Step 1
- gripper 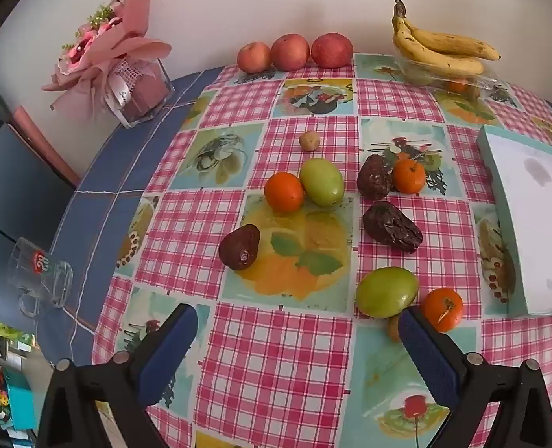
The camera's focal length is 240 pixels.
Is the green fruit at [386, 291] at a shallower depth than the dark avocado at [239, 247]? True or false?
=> True
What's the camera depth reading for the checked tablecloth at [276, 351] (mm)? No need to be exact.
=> Maybe 179 mm.
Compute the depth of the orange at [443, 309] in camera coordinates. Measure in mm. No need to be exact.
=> It's roughly 136 mm from the lens.
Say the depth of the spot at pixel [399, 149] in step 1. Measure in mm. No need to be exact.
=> It's 250 mm away.
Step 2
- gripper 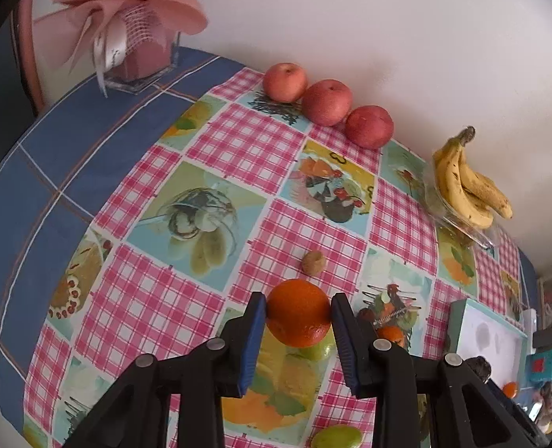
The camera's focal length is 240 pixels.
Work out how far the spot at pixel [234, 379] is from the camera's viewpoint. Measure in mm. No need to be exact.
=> The depth is 61 mm.
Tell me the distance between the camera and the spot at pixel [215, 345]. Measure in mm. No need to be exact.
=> Approximately 72 mm.
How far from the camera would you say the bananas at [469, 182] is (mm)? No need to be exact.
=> 290 mm from the camera.
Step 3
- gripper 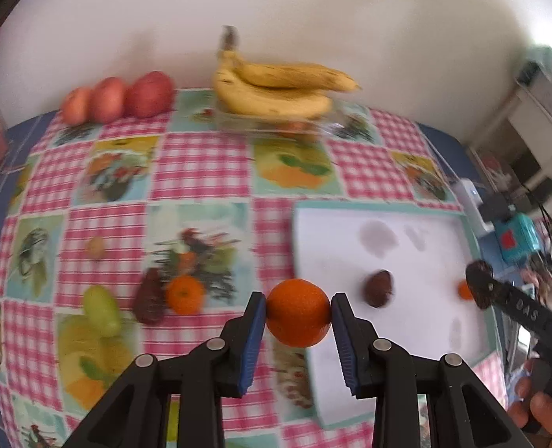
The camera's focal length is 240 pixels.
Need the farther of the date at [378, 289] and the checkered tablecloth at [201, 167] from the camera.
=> The checkered tablecloth.
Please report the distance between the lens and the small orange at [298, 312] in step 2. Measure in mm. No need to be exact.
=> It's 110 mm away.
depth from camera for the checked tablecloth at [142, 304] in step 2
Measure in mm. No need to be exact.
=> The depth is 191 mm.
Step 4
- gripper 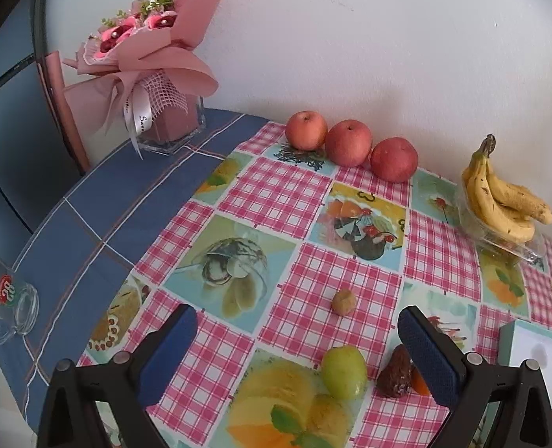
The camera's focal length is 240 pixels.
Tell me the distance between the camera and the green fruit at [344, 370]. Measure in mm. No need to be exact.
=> Roughly 161 mm.
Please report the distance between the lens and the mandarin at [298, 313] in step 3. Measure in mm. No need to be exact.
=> 104 mm.
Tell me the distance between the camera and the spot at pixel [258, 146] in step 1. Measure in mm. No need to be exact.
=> 302 mm or so.
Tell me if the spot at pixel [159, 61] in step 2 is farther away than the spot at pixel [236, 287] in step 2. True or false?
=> True
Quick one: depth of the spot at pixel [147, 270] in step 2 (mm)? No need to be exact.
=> Around 206 mm.
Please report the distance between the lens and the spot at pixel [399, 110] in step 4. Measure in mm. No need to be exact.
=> Estimated at 348 mm.
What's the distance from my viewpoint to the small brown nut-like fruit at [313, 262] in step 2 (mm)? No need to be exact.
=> The small brown nut-like fruit at [313, 262] in step 2 sits about 232 mm away.
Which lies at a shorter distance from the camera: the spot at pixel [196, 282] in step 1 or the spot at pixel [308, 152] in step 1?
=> Pretty sure it's the spot at pixel [196, 282] in step 1.
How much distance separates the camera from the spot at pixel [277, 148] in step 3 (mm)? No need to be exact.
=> About 328 mm.
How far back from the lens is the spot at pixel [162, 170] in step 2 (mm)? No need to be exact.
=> Estimated at 256 mm.
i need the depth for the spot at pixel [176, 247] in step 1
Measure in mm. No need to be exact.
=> The camera is 256 mm from the spot at pixel [176, 247] in step 1.
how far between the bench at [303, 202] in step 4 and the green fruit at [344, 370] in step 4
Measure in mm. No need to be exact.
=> They're about 212 mm apart.
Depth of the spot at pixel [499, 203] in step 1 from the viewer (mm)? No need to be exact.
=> Maybe 169 mm.
